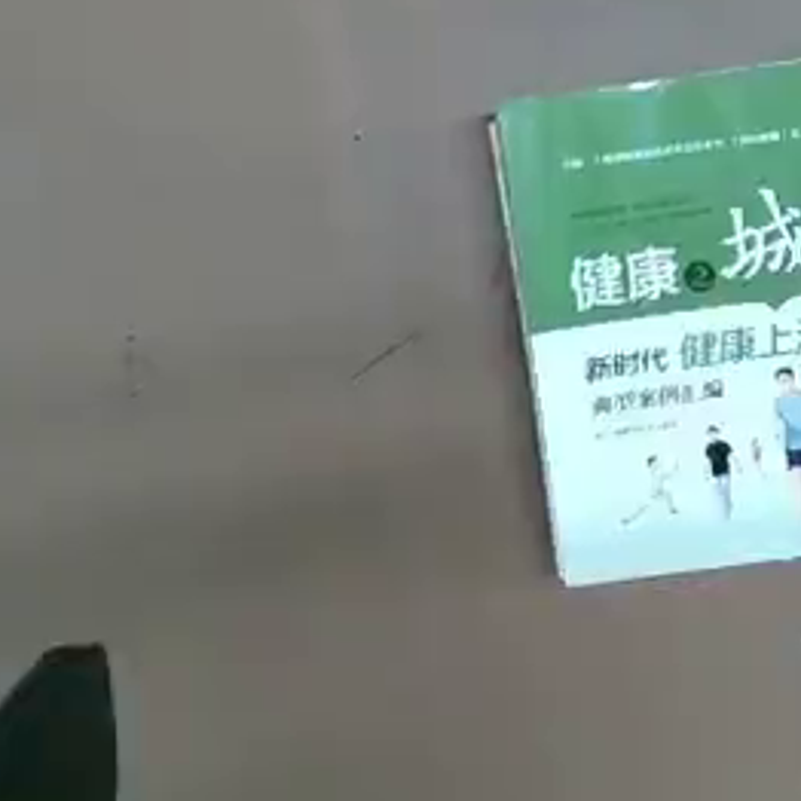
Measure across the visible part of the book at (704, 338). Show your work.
Real size ≈ 24.0 cm
Edges: (671, 80), (734, 565)
Size in the image = √((734 − 671)² + (565 − 80)²) = 489 px
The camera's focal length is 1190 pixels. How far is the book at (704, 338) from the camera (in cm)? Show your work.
Depth = focal length × real size / size in the image = 1190 × 24.0 / 489 = 58.4 cm
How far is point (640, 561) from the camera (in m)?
0.582
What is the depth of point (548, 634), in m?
0.622
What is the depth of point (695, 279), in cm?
57.6
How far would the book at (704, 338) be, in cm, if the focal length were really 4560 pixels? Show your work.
Depth = focal length × real size / size in the image = 4560 × 24.0 / 489 = 223.8 cm
